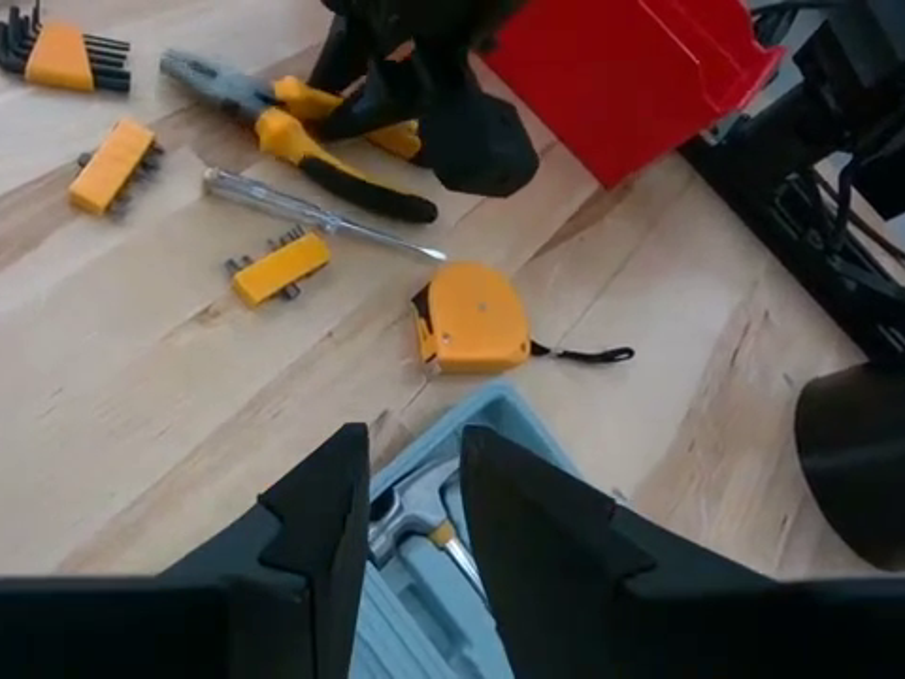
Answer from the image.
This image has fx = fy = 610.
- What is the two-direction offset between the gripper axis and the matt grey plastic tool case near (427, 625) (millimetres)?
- You'd move 13 mm to the right and 141 mm down.
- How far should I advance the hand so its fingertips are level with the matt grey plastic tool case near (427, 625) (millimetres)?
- Still 102 mm.
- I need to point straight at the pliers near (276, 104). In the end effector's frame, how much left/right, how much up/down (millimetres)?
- Aligning the claw with the pliers near (276, 104) in the gripper's frame takes 62 mm to the left and 65 mm up.
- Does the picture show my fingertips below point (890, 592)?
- No.
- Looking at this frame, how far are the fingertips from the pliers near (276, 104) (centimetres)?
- Distance is 27 cm.
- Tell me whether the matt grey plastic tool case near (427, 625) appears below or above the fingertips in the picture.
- In the picture, the matt grey plastic tool case near (427, 625) is below the fingertips.
